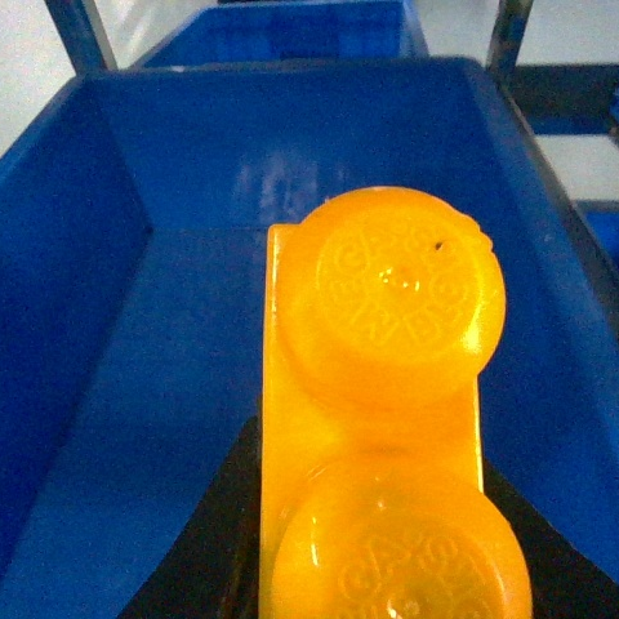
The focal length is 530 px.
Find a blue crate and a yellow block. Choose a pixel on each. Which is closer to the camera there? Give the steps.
Blue crate: pixel (363, 29), depth ≈ 79.2 cm
Yellow block: pixel (386, 299), depth ≈ 6.1 cm
Depths: 6.1 < 79.2
Answer: yellow block
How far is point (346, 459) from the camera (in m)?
0.068
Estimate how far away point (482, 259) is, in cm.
6.5
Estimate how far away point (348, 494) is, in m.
0.062
